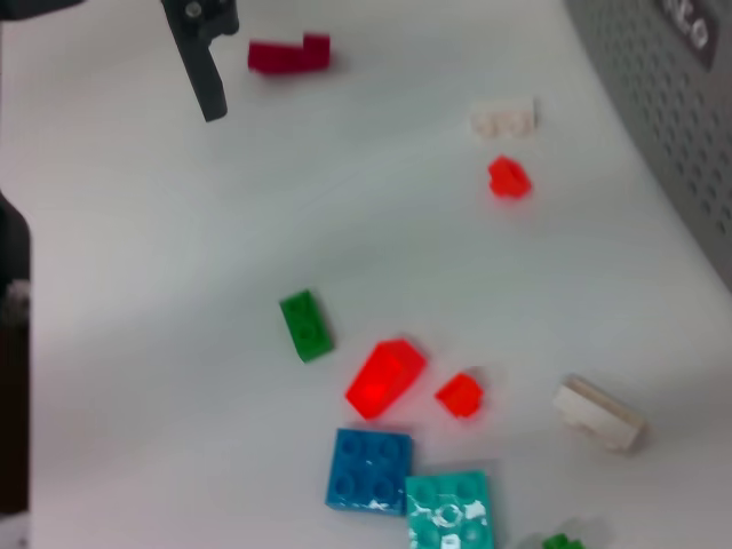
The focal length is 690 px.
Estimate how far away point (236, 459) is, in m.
0.308
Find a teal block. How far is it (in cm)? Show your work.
Location: (448, 506)
Opposite edges: (407, 517), (489, 509)
Apparent size = sqrt((489 - 407)**2 + (517 - 509)**2) = 82 px
Physical size ~ 3.2 cm
Distance = focal length * physical size / apparent size = 690 * 3.2 / 82 = 26.9 cm
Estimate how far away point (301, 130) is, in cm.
39.1
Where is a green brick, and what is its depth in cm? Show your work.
Location: (309, 331)
Opposite edges: (290, 332), (322, 319)
Apparent size = sqrt((322 - 290)**2 + (332 - 319)**2) = 35 px
Physical size ~ 1.6 cm
Distance = focal length * physical size / apparent size = 690 * 1.6 / 35 = 31.5 cm
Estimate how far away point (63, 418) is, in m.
0.340
